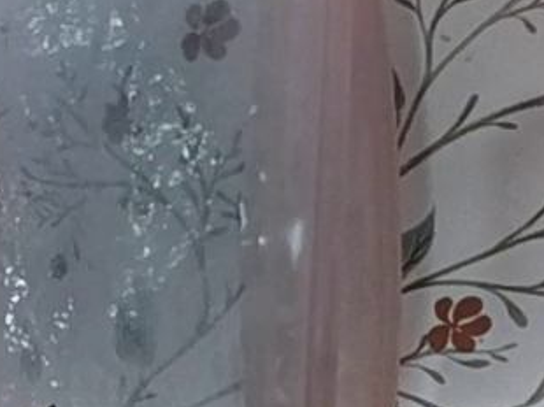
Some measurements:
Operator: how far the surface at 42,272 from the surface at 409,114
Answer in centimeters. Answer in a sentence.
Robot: The segment joining the surface at 42,272 and the surface at 409,114 has a length of 12 cm.
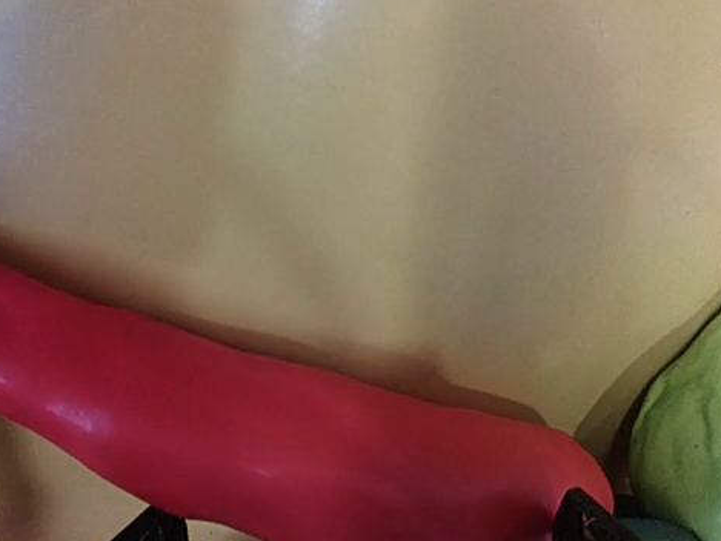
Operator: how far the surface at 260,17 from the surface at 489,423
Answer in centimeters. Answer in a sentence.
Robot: The segment joining the surface at 260,17 and the surface at 489,423 has a length of 9 cm.
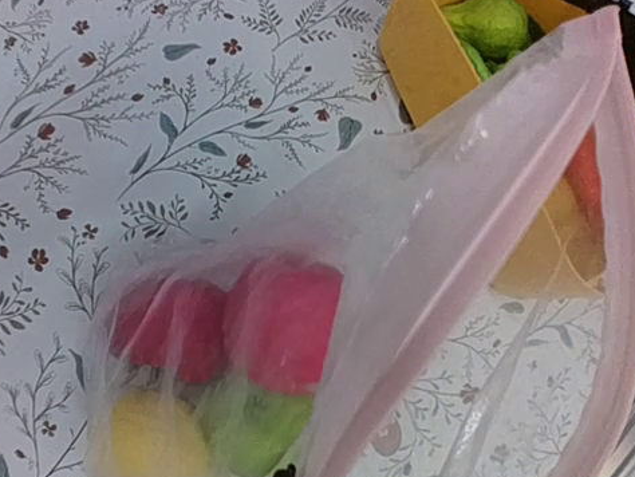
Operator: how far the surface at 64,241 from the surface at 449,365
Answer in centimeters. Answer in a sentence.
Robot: The segment joining the surface at 64,241 and the surface at 449,365 has a length of 31 cm.
